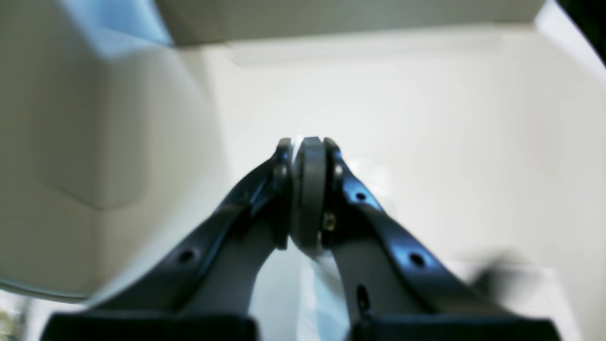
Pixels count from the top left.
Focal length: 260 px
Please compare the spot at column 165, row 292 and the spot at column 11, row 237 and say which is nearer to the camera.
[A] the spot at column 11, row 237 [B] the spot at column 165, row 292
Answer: B
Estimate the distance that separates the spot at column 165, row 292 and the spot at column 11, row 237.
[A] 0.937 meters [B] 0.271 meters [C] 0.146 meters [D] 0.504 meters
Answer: B
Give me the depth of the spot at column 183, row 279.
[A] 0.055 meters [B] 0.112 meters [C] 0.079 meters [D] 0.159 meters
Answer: A
